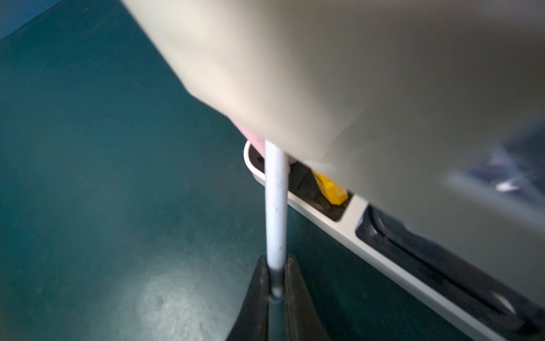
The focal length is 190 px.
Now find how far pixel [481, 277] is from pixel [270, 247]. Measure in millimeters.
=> Roughly 88 mm.
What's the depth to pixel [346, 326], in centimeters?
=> The camera is 9.2 cm from pixel [346, 326].
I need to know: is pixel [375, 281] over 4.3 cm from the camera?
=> Yes
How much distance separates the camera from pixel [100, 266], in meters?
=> Around 0.124 m.
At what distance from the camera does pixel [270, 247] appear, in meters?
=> The depth is 0.084 m.
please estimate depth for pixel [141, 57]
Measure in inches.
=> Roughly 8.3 in from the viewpoint.
